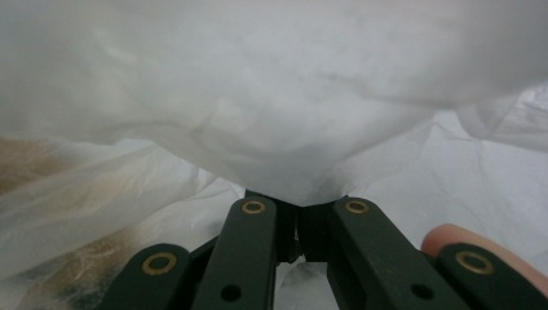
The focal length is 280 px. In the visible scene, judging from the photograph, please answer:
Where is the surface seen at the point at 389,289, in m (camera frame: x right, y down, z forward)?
(0.021, 0.025, 0.051)

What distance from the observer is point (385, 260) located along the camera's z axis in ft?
0.187

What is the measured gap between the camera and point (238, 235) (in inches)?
2.45

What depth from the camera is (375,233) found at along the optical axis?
0.213 ft

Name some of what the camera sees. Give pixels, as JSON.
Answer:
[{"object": "film", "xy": [278, 129]}]

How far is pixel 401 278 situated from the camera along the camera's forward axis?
0.172 ft

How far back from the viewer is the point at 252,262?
56 millimetres

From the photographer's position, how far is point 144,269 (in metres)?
0.055

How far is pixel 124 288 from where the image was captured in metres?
0.051

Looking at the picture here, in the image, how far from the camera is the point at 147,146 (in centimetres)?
16.8
